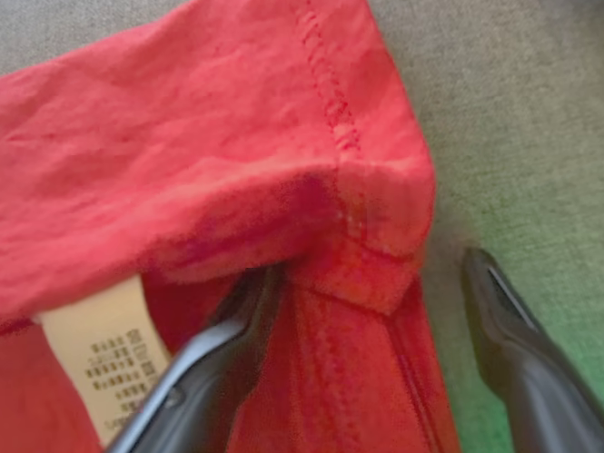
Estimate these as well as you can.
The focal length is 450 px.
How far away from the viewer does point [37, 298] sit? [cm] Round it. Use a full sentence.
In camera coordinates, point [37, 298] has a depth of 10 centimeters.
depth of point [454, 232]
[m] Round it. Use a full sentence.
Point [454, 232] lies at roughly 0.10 meters from the camera.
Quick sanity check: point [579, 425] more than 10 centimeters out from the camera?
No
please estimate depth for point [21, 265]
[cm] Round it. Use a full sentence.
From the lens, point [21, 265] is about 11 centimeters away.
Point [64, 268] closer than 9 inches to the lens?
Yes
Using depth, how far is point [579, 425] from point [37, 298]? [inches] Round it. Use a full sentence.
The real-world distance between point [579, 425] and point [37, 298] is approximately 4 inches.
